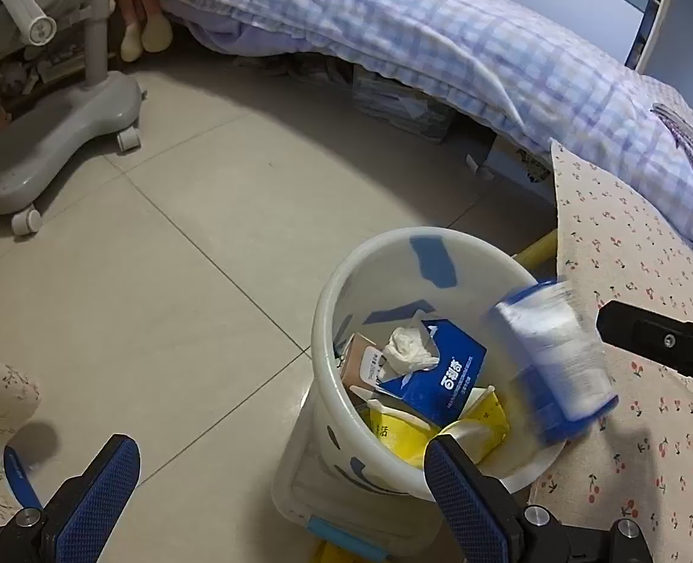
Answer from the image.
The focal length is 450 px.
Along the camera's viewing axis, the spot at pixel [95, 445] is 38.4 centimetres out.
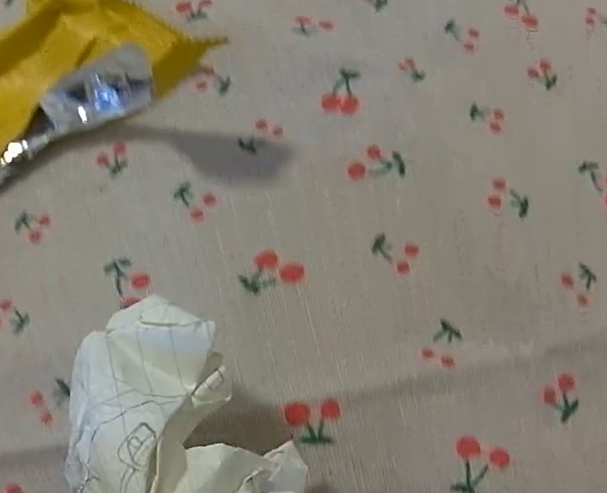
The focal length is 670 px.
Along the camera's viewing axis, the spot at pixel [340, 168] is 20.7 centimetres out.
